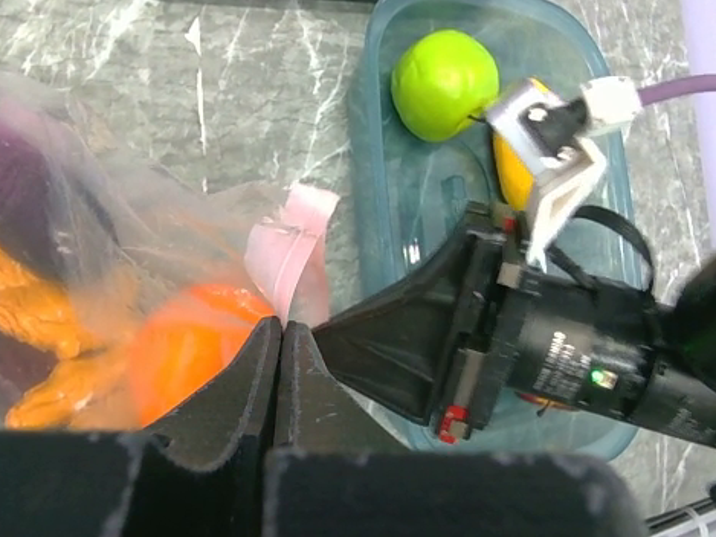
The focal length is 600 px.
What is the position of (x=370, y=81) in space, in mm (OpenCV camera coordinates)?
(8, -123, 395)

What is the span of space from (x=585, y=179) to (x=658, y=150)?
0.507 meters

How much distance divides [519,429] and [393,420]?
157mm

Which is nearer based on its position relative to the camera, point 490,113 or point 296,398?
point 296,398

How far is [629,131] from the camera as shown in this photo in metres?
0.652

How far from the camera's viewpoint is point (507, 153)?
499 mm

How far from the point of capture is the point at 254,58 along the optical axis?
42.5cm

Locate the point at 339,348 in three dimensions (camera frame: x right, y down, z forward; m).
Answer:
(-0.009, 0.039, 0.293)

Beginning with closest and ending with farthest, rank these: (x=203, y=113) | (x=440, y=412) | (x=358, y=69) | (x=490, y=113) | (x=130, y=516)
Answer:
(x=130, y=516) → (x=490, y=113) → (x=440, y=412) → (x=203, y=113) → (x=358, y=69)

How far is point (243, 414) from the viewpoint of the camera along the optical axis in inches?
3.40

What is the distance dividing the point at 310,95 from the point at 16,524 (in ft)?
1.450

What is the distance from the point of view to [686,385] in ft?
0.819

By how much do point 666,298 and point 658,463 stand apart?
16.9cm

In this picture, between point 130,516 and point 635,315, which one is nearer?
point 130,516

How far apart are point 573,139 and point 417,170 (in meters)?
0.255

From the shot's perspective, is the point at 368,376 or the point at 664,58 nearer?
the point at 368,376

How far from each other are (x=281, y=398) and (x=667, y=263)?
0.664 meters

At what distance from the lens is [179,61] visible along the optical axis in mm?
395

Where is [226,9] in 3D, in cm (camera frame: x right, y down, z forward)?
(-9.4, -18.5, 41.8)

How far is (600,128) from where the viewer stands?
0.239m

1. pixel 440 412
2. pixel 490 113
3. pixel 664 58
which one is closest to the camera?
pixel 490 113

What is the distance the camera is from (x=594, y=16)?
0.643 meters

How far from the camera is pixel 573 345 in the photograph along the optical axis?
0.255m
